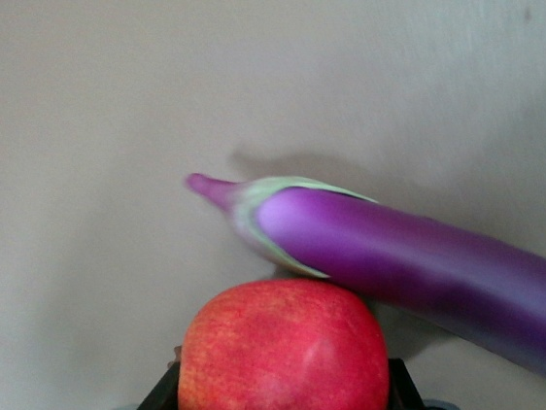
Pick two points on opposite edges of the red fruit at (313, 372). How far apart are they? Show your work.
Physical size ≈ 6.8 cm
Endpoints: (180, 372), (389, 372)
Size in pixels = 389 - 180 = 209 px
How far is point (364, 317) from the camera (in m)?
0.129
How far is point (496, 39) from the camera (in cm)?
13.8
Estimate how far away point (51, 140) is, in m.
0.208
